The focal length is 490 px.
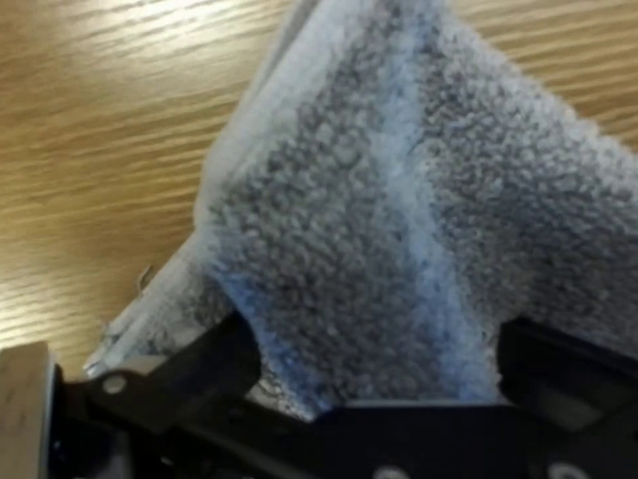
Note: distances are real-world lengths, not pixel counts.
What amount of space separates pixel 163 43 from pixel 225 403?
9.7cm

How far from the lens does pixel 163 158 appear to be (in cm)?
13.8

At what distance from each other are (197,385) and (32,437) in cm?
3.2

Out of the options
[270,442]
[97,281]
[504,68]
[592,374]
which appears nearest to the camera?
[270,442]

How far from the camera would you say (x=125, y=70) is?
0.13 m

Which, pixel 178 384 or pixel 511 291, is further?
pixel 511 291

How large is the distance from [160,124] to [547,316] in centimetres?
12.0

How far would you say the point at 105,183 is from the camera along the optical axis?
0.14 meters

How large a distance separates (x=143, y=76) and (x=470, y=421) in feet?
0.39

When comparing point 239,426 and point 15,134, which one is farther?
point 15,134

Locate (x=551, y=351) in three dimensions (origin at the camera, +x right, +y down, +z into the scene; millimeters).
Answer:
(52, 25, 113)

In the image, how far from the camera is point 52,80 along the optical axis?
0.13m

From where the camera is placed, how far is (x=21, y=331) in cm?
15.3

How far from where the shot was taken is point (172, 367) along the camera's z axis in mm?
104

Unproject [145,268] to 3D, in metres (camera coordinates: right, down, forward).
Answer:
(-0.053, 0.009, 0.146)

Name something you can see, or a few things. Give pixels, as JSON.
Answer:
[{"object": "towel", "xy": [335, 225]}]

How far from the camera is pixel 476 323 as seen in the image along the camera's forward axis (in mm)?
142

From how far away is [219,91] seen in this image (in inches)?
5.24
